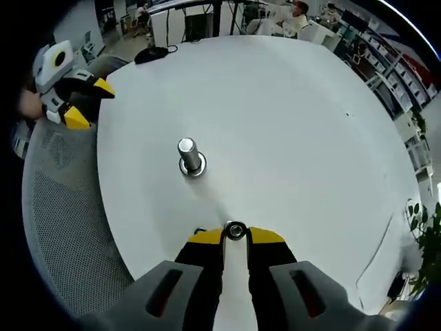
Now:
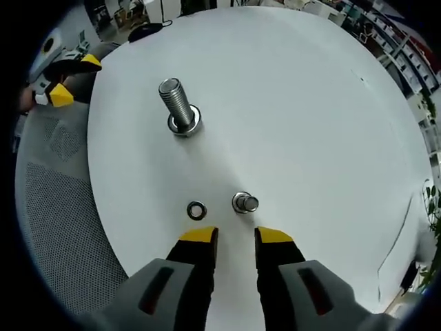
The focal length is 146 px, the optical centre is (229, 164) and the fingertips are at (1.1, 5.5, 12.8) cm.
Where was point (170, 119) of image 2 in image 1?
[181, 162]
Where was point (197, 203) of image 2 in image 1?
[201, 229]
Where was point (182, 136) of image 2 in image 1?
[189, 176]
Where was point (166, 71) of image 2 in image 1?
[171, 101]
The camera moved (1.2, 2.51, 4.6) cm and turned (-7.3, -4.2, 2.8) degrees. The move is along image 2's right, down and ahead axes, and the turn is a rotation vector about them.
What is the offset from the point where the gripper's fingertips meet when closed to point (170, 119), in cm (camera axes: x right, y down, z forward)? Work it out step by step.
Same point in image 1: (181, 162)
Lens distortion: too large to triangulate
Depth ≈ 14.3 cm
Right of the camera ≈ -6.4 cm
Down from the camera ≈ -4.8 cm
Offset = (right, down, depth) - fingertips = (-6.4, -4.8, 14.3) - (1.1, 5.5, 12.8) = (-7.5, -10.3, 1.5) cm
Is that point where the fingertips would close? no
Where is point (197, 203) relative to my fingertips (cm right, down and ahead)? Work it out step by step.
Same point in image 1: (201, 229)
Lens distortion: too large to triangulate
Depth ≈ 13.8 cm
Right of the camera ≈ -3.2 cm
Down from the camera ≈ 3.9 cm
Offset = (right, down, depth) - fingertips = (-3.2, 3.9, 13.8) - (1.1, 5.5, 12.8) = (-4.3, -1.6, 1.0) cm
Is that point where the fingertips would close? maybe
